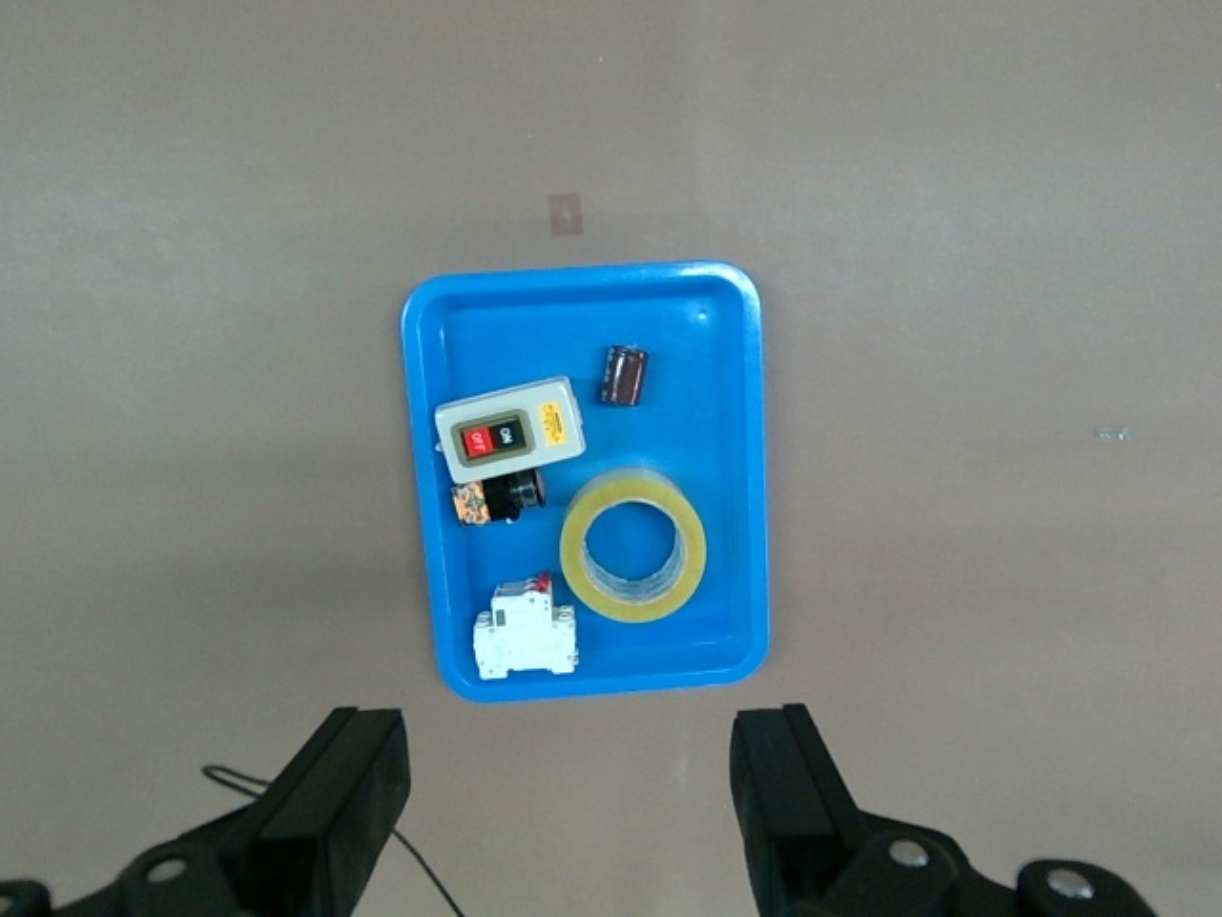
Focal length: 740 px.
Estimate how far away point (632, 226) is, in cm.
55.7
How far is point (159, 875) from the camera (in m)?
0.113
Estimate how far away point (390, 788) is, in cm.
17.0
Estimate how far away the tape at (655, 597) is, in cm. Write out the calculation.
Physical span ≈ 11.7 cm
Edges: (632, 469), (632, 621)
Span in the image = 621 − 469 = 152 px
Distance = focal length × physical span / span in the image = 740 × 11.7 / 152 = 57.0 cm
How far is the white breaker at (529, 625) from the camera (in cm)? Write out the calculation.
Physical span ≈ 7.7 cm
Edges: (474, 629), (573, 622)
Span in the image = √((573 − 474)² + (629 − 622)²) = 99 px
Distance = focal length × physical span / span in the image = 740 × 7.7 / 99 = 57.6 cm
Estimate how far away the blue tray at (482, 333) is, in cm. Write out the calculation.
Physical span ≈ 33.1 cm
Edges: (577, 269), (605, 692)
Span in the image = √((605 − 577)² + (692 − 269)²) = 424 px
Distance = focal length × physical span / span in the image = 740 × 33.1 / 424 = 57.8 cm
